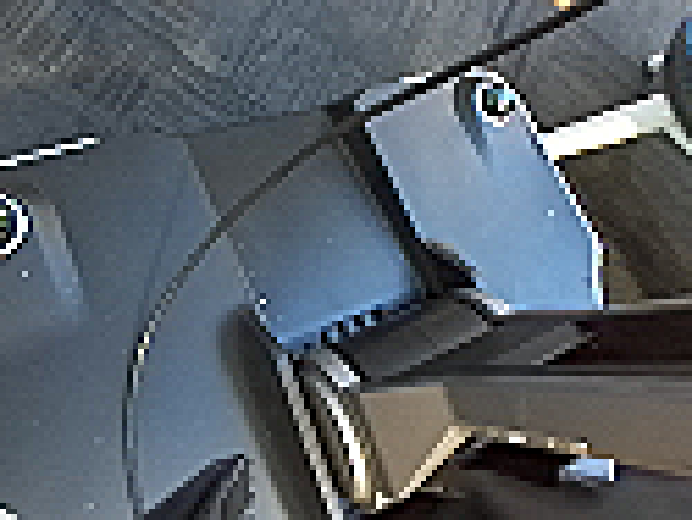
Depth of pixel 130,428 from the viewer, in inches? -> 13.9 in.
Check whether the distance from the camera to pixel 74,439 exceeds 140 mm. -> Yep.
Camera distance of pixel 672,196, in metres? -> 1.250 m.
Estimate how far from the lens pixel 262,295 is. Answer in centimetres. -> 46.0 cm.
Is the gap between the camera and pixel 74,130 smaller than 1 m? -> Yep.
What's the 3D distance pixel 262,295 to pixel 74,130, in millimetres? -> 398 mm.
